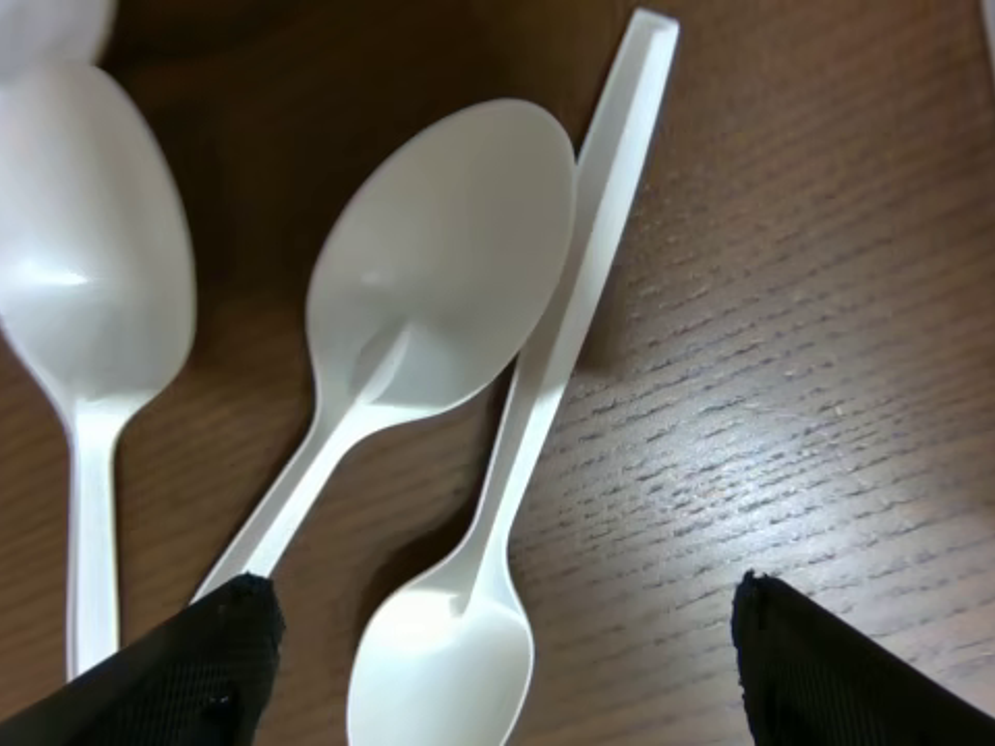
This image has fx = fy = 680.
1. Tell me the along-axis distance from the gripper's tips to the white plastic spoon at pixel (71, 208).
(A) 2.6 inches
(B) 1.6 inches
B
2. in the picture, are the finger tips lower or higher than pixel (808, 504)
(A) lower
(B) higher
A
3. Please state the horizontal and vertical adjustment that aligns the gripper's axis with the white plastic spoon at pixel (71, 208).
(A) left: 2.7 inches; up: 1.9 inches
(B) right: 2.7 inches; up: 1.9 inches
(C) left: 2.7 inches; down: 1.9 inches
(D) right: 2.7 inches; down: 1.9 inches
A
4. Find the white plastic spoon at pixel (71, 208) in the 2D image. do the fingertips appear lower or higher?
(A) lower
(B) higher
A
